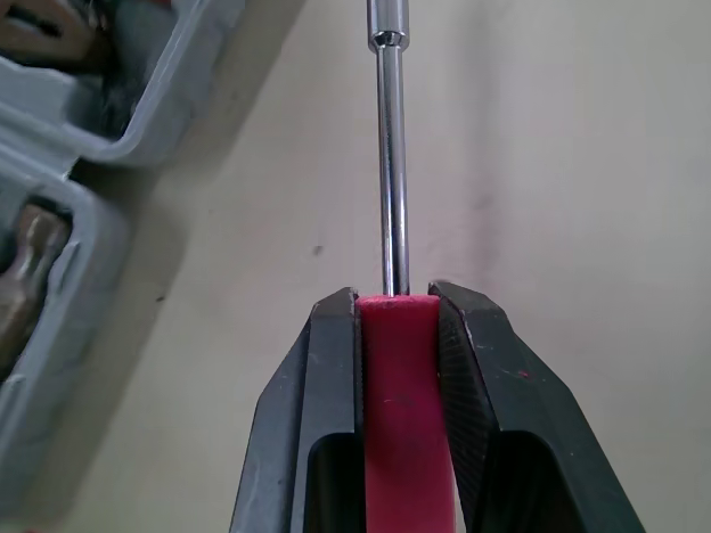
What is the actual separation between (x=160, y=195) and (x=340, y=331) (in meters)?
0.100

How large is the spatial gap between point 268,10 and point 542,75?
89 millimetres

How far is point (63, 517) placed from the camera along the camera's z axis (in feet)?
0.468

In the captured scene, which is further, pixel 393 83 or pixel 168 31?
pixel 168 31

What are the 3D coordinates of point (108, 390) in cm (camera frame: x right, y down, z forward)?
(-8.1, 4.0, 14.4)

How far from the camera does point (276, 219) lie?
0.140m

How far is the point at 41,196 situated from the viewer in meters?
0.134

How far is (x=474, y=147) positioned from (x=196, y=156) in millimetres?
89

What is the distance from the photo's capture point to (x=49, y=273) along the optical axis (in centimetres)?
12.9

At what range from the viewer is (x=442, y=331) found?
8.6 centimetres

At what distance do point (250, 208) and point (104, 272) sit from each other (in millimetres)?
50

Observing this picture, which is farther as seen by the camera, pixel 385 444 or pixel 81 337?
pixel 81 337

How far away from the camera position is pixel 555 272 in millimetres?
126

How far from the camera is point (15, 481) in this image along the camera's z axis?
13.8 centimetres

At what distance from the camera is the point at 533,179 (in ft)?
0.425

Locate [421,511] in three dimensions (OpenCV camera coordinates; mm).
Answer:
(13, 47, 85)

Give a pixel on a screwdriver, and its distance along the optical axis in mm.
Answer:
[386, 172], 95 mm

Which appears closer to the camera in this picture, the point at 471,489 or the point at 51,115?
the point at 471,489
